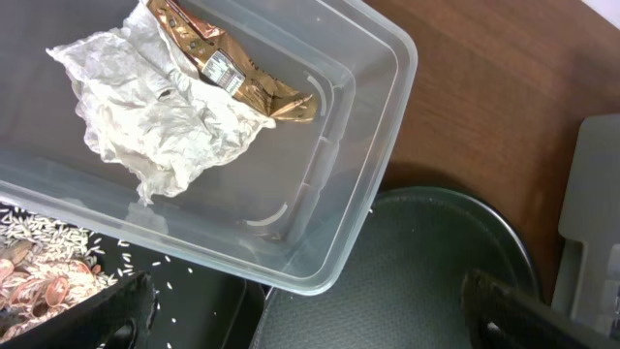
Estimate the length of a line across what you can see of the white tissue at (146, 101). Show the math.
True span ≈ 9.7 cm
Opposite edges: (95, 152), (189, 61)
Span in the image = √((189 − 95)² + (152 − 61)²) = 131 px
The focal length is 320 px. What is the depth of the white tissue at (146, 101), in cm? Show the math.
Depth = focal length × true span ÷ span in the image = 320 × 9.7 ÷ 131 = 23.7 cm
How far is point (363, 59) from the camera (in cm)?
25.7
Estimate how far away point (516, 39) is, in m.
0.390
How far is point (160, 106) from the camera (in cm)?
22.5
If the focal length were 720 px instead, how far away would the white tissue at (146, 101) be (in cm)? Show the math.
Depth = focal length × true span ÷ span in the image = 720 × 9.7 ÷ 131 = 53.3 cm
